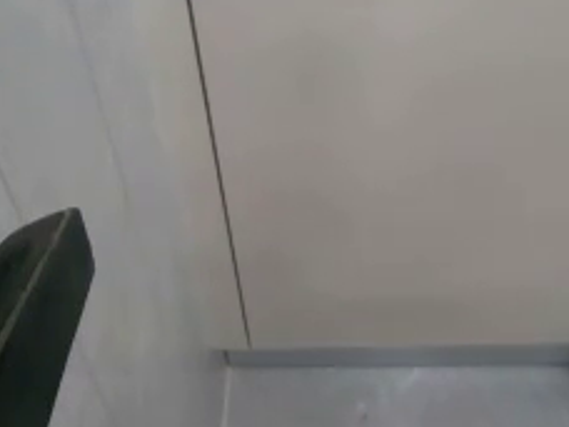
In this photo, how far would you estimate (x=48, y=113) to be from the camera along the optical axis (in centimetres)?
34.2

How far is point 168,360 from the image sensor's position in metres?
0.548

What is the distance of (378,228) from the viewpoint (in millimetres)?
588

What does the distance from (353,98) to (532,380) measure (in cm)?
40.7

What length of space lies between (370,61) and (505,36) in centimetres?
7.9

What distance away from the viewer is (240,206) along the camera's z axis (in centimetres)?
57.5

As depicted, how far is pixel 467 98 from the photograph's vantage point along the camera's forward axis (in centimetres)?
50.5

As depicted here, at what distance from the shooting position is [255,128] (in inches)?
20.59

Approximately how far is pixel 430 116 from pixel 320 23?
0.097 meters

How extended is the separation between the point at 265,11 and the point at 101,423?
0.776 ft

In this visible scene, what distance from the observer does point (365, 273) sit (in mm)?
626

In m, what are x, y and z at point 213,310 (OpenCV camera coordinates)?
(-0.058, 0.080, 0.670)

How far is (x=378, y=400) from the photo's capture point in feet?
2.524

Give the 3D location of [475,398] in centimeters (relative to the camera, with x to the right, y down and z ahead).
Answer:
(18.2, 17.7, 76.6)

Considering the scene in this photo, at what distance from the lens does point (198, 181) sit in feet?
1.856

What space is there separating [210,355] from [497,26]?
1.217ft

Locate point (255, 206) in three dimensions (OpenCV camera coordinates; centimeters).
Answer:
(-2.0, -0.5, 57.4)
